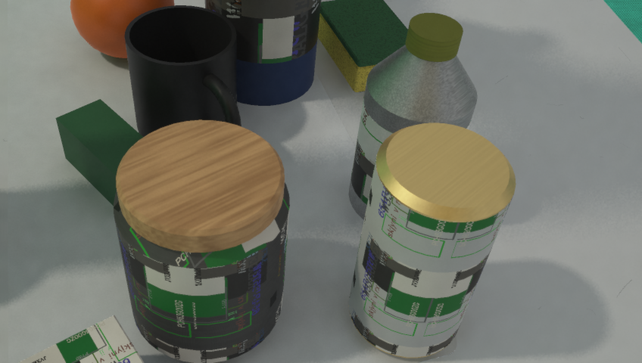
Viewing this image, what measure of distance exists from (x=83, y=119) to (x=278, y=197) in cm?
19.6

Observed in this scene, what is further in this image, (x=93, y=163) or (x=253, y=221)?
(x=93, y=163)

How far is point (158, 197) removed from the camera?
30.1 cm

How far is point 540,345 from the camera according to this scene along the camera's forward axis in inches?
15.35

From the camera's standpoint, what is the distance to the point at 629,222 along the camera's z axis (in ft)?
1.536

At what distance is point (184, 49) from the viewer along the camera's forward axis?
0.499 m

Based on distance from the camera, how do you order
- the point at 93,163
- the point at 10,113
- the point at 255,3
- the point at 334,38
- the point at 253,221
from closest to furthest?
1. the point at 253,221
2. the point at 93,163
3. the point at 255,3
4. the point at 10,113
5. the point at 334,38

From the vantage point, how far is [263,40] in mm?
483

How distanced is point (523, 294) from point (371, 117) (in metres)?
0.146

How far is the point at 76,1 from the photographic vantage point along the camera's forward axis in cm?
51.1

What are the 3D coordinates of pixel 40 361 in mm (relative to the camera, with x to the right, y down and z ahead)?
(-131, 84, 312)

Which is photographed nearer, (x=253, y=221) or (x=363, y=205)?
(x=253, y=221)

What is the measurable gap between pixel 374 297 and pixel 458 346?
7.1cm

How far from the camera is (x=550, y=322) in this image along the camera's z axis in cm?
40.2

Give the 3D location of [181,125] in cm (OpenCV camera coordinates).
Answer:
(-7.0, -2.8, 33.7)

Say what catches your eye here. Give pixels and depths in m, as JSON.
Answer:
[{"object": "jar", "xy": [203, 238], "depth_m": 0.290}, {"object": "can", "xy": [427, 236], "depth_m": 0.301}, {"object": "mug", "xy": [182, 82], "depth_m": 0.435}, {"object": "sponge", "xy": [359, 36], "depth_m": 0.551}]

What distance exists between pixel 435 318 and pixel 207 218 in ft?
0.434

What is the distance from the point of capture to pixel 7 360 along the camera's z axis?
1.163 feet
